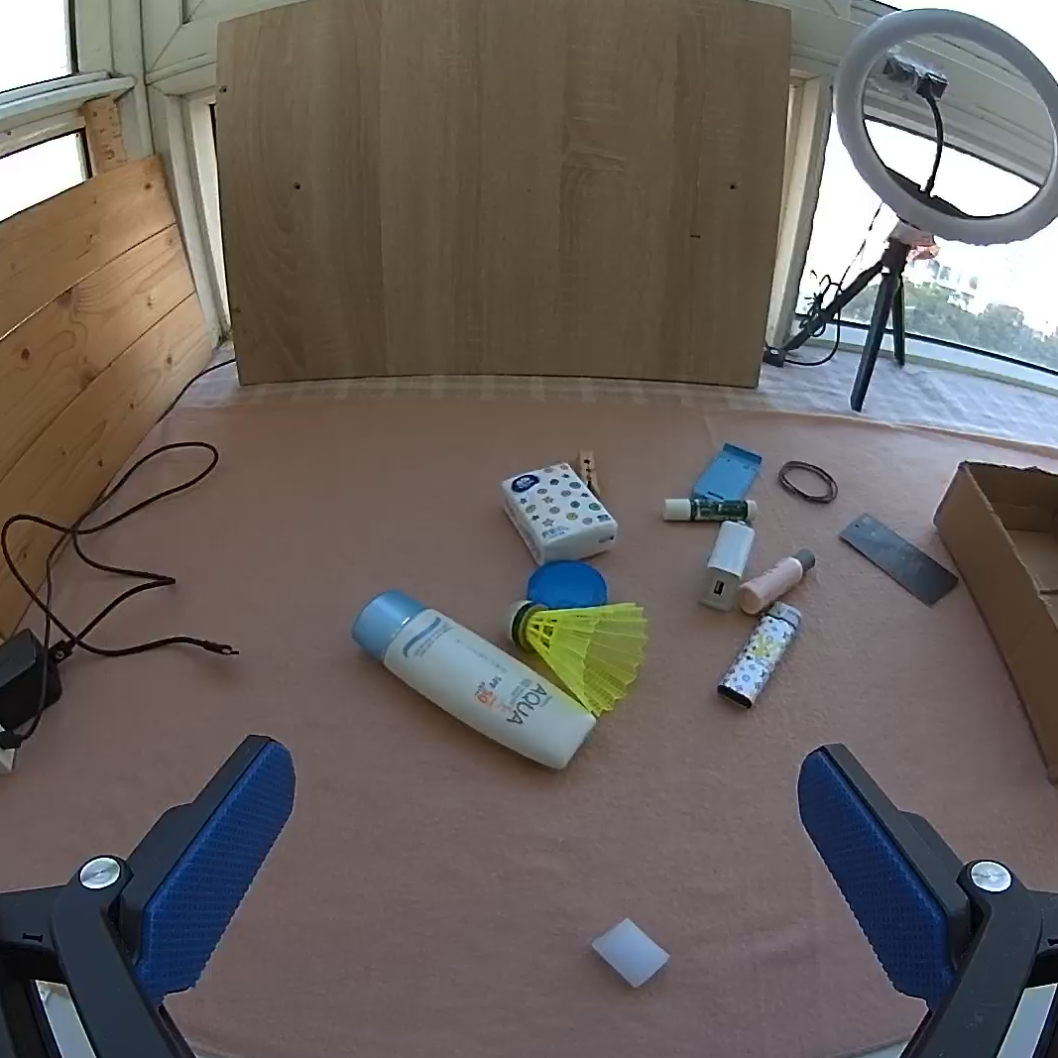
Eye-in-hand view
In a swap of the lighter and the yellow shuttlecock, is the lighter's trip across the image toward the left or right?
Left.
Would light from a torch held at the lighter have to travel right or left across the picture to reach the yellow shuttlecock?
Left.
